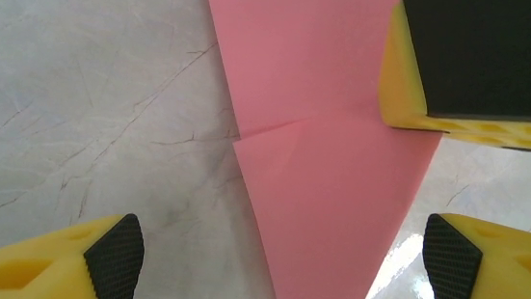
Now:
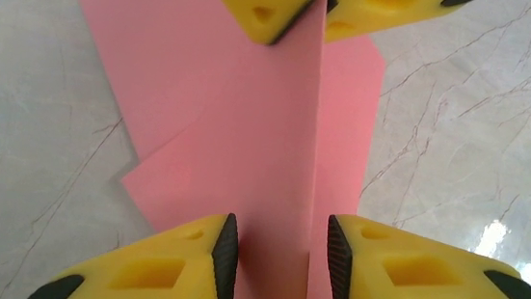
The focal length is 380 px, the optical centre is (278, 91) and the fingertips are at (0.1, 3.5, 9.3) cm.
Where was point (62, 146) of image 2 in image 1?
[163, 55]
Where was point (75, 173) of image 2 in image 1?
[170, 78]
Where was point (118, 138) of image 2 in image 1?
[205, 63]
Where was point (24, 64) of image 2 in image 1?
out of view
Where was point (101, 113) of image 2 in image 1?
[195, 40]
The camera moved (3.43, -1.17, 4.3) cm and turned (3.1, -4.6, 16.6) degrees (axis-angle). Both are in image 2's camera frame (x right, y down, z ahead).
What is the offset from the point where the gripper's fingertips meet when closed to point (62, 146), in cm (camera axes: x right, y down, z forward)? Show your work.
Match in image 1: (163, 55)
Lens distortion: small
Without the rotation = (163, 55) rotated by (-3.1, 4.6, -16.6) degrees = (193, 105)
Parallax in x = 193 - 62 = 131 px
Pixels from centre = 193 - 278 = -85 px
Depth = (focal length * move right - pixels from centre * move ahead) / parallax = (380 * 3.43 - (-85) * 4.3) / 131 = (1303.4 - (-365.5)) / 131 = 1668.9 / 131 = 12.7 cm
Right of the camera = (x - centre x) * depth / focal length = (62 - 278) * 12.7 / 380 = -7.2 cm
Down from the camera = (y - centre y) * depth / focal length = (146 - 91) * 12.7 / 380 = 1.8 cm
Offset = (right, down, depth) - fingertips = (-7.2, 1.8, 12.7) - (0.1, 3.5, 9.3) = (-7.3, -1.7, 3.4) cm
Would the fingertips close on that exact spot? no
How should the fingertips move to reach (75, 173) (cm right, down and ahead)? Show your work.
Match in image 1: (170, 78)
Lens distortion: small
Without the rotation = (170, 78) rotated by (-3.1, 4.6, -16.6) degrees = (205, 125)
Parallax in x = 205 - 75 = 130 px
Pixels from centre = 205 - 278 = -73 px
Depth = (focal length * move right - pixels from centre * move ahead) / parallax = (380 * 3.43 - (-73) * 4.3) / 130 = (1303.4 - (-313.9)) / 130 = 1617.3 / 130 = 12.4 cm
Right of the camera = (x - centre x) * depth / focal length = (75 - 278) * 12.4 / 380 = -6.6 cm
Down from the camera = (y - centre y) * depth / focal length = (173 - 91) * 12.4 / 380 = 2.7 cm
Offset = (right, down, depth) - fingertips = (-6.6, 2.7, 12.4) - (0.1, 3.5, 9.3) = (-6.7, -0.8, 3.1) cm
Would the fingertips close on that exact spot? no
